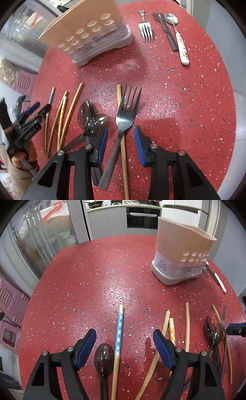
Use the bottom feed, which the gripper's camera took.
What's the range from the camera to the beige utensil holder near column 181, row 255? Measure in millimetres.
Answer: I'd say 126 millimetres.
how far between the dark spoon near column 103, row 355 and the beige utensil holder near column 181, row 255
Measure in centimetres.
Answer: That's roughly 20.7 centimetres.
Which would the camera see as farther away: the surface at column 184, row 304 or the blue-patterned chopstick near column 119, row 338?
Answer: The surface at column 184, row 304, by depth.
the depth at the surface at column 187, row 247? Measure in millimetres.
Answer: 110 millimetres.
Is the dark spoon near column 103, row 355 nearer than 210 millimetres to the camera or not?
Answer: Yes.
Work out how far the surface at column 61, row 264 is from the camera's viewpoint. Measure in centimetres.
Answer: I'd estimate 27.6 centimetres.
